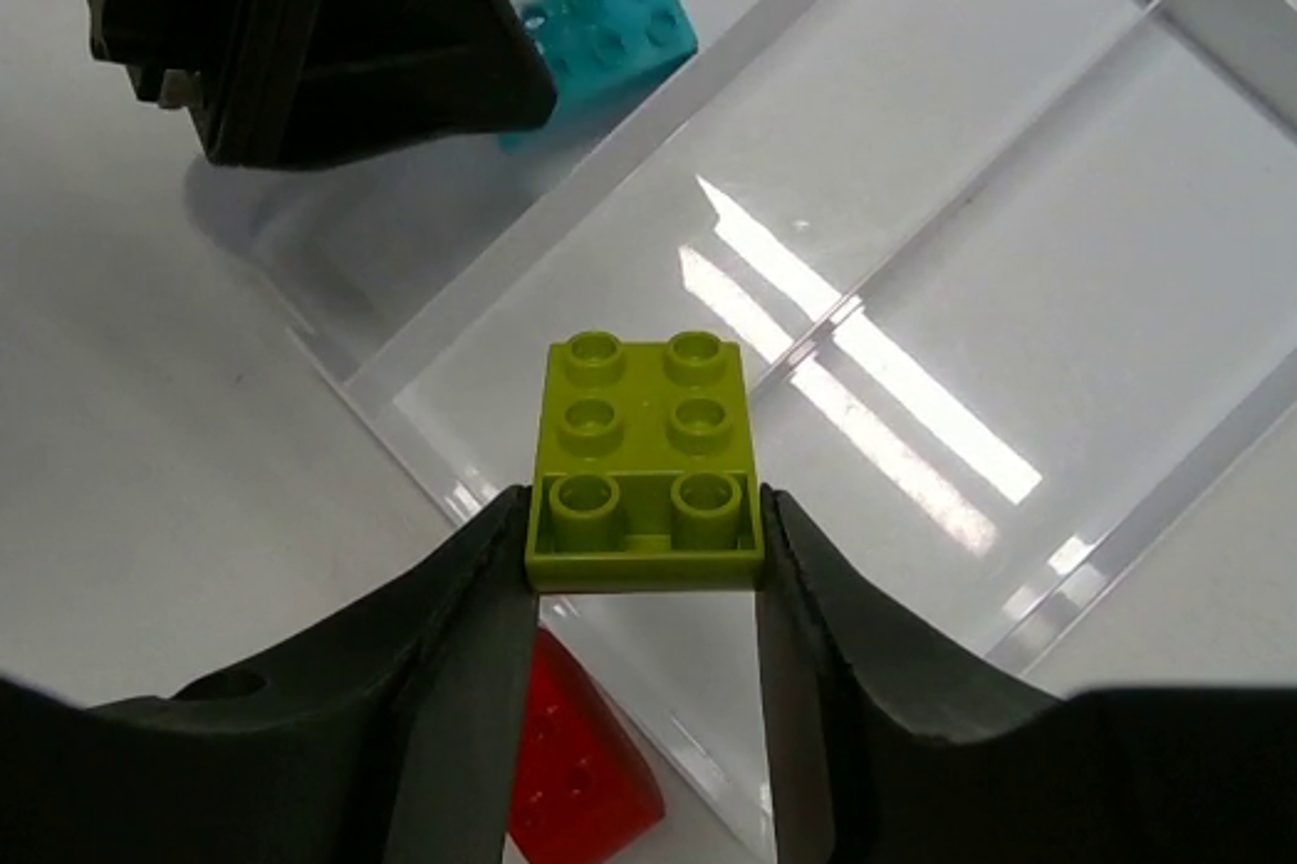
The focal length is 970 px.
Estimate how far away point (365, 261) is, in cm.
30.8
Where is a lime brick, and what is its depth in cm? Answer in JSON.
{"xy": [647, 454], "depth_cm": 14.2}
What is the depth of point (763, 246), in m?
0.299
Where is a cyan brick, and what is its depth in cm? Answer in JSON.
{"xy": [610, 23], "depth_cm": 29.0}
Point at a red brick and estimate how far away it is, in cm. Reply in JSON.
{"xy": [570, 776], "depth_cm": 25.1}
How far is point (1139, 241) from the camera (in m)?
0.291
